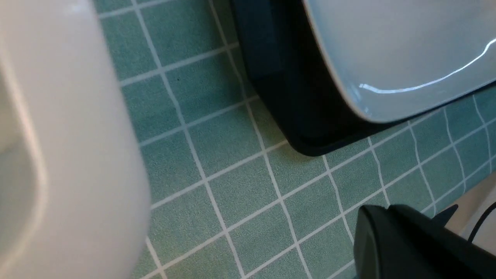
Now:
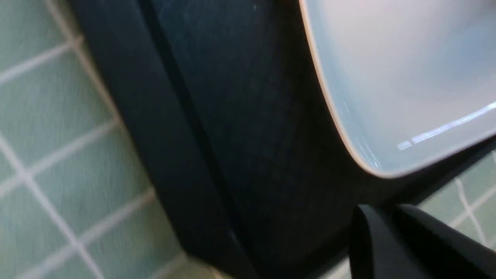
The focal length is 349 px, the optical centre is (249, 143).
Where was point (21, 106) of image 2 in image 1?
out of view
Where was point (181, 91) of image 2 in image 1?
out of view
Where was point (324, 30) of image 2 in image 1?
out of view
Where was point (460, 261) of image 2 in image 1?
on the gripper
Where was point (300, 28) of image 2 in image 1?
out of view
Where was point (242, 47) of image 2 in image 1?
out of view
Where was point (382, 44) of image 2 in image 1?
out of view
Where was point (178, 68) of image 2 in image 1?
out of view
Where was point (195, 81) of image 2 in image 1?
out of view
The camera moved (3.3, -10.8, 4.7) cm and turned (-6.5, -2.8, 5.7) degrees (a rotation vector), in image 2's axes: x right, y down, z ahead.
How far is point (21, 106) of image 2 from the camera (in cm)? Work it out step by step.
In image 1: out of view, so can't triangulate
Depth by eye ≈ 15.3 cm
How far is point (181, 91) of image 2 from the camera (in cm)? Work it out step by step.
In image 1: out of view, so can't triangulate
Depth by eye ≈ 16.6 cm
